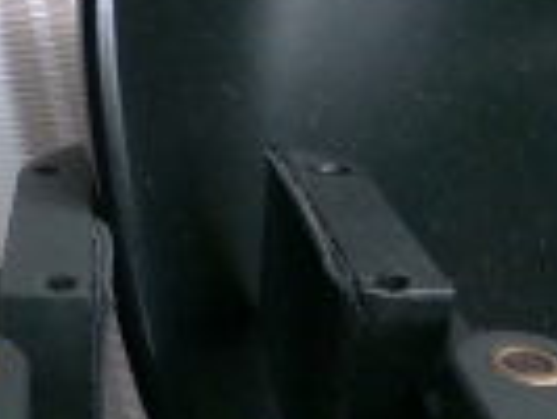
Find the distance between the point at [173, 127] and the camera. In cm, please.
~10.9 cm
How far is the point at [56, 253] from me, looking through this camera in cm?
~8.0 cm
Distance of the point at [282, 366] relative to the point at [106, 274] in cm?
~2.2 cm
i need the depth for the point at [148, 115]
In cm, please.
~9.9 cm
